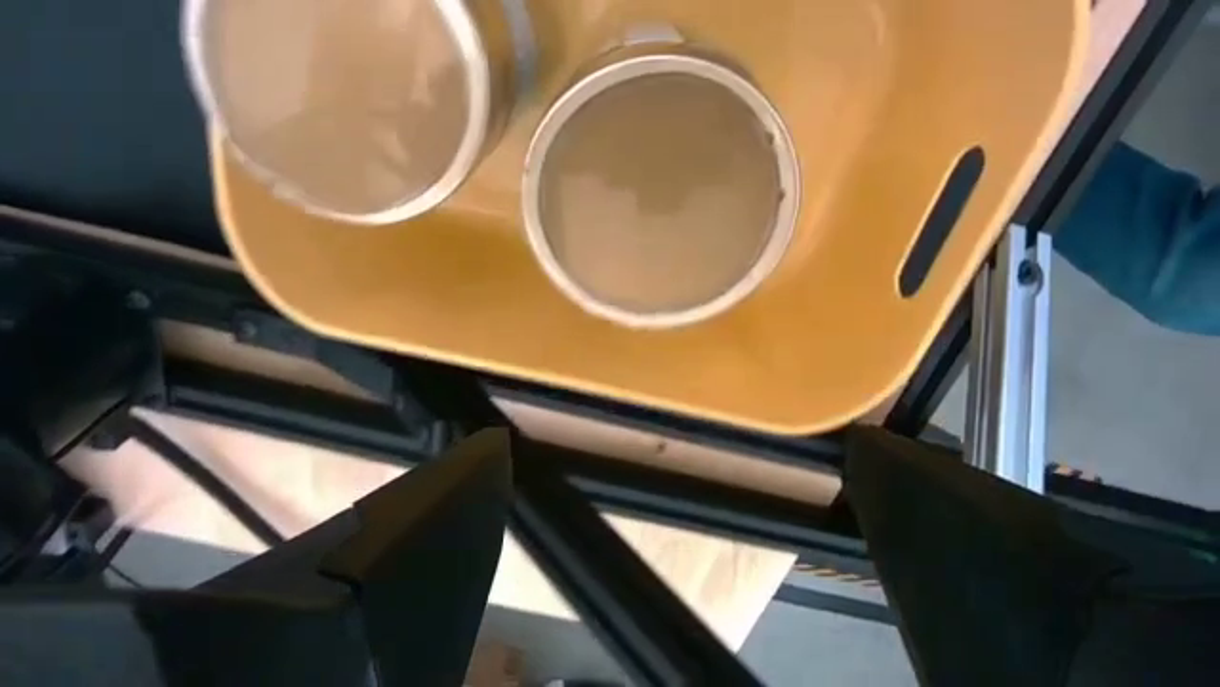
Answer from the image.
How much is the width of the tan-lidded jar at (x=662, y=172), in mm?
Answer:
64 mm
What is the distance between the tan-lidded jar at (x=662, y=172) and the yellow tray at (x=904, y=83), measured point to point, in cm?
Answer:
12 cm
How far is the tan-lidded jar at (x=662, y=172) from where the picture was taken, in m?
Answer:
0.14 m
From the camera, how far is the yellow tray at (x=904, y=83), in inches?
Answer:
8 in
